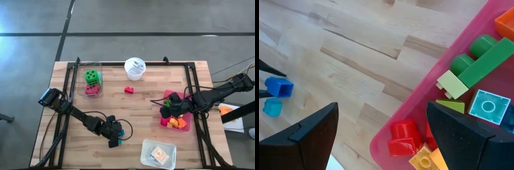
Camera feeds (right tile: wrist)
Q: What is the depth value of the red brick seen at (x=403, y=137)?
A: 0.186 m
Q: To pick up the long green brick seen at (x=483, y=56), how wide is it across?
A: 0.019 m
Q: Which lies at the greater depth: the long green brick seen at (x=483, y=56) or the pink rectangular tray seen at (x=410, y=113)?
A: The pink rectangular tray
